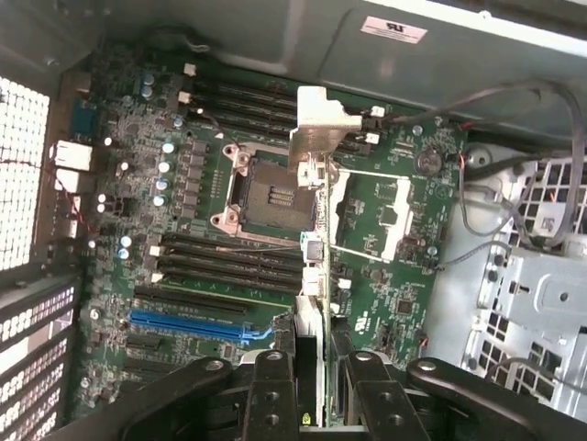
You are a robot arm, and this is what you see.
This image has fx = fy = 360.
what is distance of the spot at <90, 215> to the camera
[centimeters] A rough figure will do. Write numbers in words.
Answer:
Twenty-eight centimetres.
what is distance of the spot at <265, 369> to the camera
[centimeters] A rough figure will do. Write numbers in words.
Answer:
Ten centimetres.
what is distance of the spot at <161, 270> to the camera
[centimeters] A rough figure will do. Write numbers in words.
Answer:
Twenty-eight centimetres.
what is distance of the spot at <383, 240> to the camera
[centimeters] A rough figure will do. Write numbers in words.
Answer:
Thirty centimetres.
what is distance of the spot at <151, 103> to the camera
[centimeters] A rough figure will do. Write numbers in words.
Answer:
Twenty-eight centimetres.
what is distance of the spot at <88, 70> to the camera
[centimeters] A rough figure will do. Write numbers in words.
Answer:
Twenty-five centimetres.
